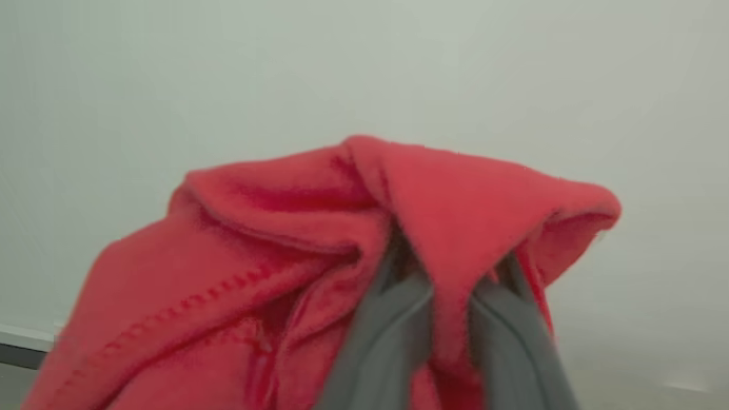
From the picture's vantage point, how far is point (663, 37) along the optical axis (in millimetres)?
529

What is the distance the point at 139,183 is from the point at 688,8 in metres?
0.695

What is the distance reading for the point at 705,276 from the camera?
0.636 meters

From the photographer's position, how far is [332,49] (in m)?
0.595

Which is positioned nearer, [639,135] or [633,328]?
[639,135]

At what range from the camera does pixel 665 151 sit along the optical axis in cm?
57.9

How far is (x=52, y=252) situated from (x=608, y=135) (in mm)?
743

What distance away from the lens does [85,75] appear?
650 millimetres

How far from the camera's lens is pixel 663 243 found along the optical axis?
62.7 cm

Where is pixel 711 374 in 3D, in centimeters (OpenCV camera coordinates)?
(51.8, 26.0, 69.9)

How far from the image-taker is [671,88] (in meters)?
0.549

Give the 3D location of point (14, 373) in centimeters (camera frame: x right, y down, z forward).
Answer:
(-52.4, 25.3, 86.0)

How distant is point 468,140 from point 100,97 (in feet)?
1.446

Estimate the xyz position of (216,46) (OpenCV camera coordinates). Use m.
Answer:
(-0.169, -0.182, 0.615)

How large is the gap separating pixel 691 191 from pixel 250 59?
0.566 metres

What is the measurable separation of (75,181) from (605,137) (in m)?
0.666

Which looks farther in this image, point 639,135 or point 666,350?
point 666,350

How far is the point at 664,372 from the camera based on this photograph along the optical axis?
0.706 meters

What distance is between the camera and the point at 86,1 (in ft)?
2.020

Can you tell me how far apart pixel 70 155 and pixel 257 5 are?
309 mm
